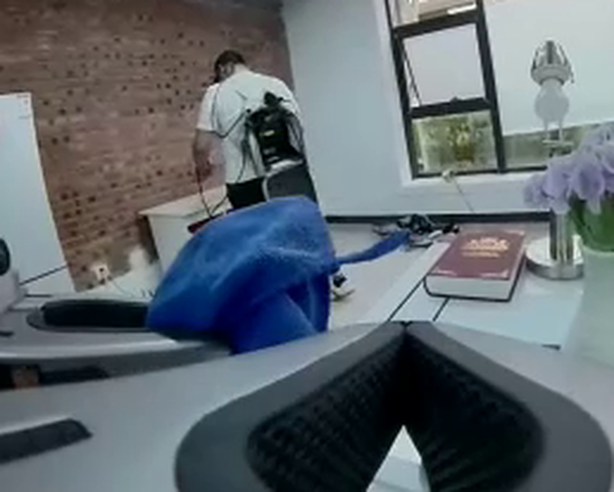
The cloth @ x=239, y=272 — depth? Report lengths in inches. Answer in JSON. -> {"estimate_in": 5.6}
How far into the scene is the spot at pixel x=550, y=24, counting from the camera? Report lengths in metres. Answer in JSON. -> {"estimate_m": 2.109}
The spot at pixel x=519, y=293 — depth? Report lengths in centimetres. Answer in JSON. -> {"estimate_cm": 57.2}
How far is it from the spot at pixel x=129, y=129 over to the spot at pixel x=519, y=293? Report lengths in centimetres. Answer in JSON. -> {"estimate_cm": 285.1}
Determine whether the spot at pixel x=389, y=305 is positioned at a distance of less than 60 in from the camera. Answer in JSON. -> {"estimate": true}
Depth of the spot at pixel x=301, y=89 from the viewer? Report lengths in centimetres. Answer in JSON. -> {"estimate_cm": 363.4}
